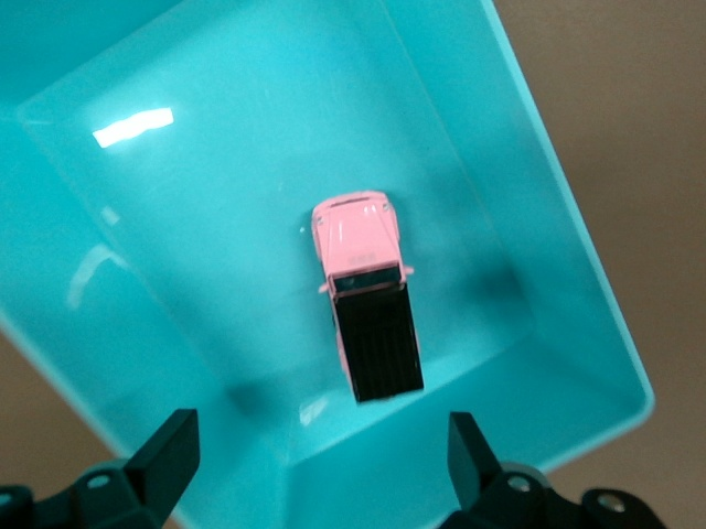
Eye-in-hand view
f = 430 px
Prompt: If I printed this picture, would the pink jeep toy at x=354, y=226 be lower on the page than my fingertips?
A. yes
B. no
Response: B.

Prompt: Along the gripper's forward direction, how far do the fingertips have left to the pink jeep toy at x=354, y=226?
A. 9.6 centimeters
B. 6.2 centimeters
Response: A.

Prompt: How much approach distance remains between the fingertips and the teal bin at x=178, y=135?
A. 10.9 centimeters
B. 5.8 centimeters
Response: A.

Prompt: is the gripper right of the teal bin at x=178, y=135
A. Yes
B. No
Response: A.

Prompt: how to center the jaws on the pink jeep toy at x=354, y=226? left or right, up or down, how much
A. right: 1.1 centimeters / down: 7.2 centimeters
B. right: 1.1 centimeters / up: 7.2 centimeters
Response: B.

